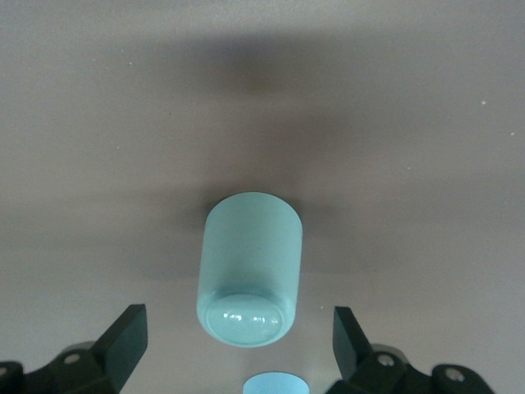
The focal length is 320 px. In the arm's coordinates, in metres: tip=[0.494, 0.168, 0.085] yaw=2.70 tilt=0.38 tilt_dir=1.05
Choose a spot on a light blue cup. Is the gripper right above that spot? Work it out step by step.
Light blue cup: at (250, 258)
Going straight down, the gripper lands at: (244, 302)
Gap right in the image ≈ 0.002 m
Gap up in the image ≈ 0.014 m
Image right, in the arm's axes = (cos(yaw), sin(yaw)) = (cos(2.70), sin(2.70)) = (-0.904, 0.427)
Image up, in the arm's axes = (-sin(yaw), cos(yaw)) = (-0.427, -0.904)
Move = gap right * image right + gap up * image up = 0.002 * (-0.904, 0.427) + 0.014 * (-0.427, -0.904) = (-0.008, -0.012) m
Goal = tip + move = (0.494, 0.168) + (-0.008, -0.012) = (0.486, 0.156) m
Distance to move = sqrt((-0.008)^2 + (-0.012)^2) = 0.014 m
Lined up (within 0.02 m)? 0.014 < 0.02, so yes
